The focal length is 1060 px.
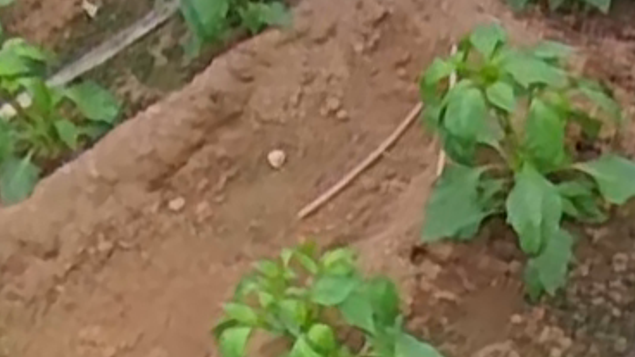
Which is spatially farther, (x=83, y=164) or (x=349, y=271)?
(x=83, y=164)

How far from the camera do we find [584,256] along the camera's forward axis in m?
1.68

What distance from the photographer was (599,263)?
5.506ft

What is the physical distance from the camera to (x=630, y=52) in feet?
6.33

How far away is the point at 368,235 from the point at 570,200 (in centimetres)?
35.9

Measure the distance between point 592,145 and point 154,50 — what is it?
98.4 centimetres

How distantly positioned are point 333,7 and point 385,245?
1.792 feet

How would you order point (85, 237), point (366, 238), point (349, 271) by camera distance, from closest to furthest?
point (349, 271)
point (366, 238)
point (85, 237)

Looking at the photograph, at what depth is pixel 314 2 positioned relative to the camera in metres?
2.04

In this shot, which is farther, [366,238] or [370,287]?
[366,238]

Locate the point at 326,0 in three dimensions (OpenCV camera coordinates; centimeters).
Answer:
(1.9, -34.2, 205.3)

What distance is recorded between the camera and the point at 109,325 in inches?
74.25

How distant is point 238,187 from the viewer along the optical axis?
6.420ft

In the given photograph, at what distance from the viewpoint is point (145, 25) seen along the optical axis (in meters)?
2.26

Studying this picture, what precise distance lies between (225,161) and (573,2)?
73.1 cm

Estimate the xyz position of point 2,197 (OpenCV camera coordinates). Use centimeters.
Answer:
(-58.7, 3.5, 210.8)

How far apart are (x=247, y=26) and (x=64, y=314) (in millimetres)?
631

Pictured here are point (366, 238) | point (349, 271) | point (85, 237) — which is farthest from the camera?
point (85, 237)

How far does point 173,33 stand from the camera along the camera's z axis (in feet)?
7.46

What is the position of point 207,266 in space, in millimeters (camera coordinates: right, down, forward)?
(-187, 153, 1895)

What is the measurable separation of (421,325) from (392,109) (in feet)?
1.59

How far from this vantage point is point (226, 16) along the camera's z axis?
6.828ft

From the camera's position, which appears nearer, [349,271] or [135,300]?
[349,271]
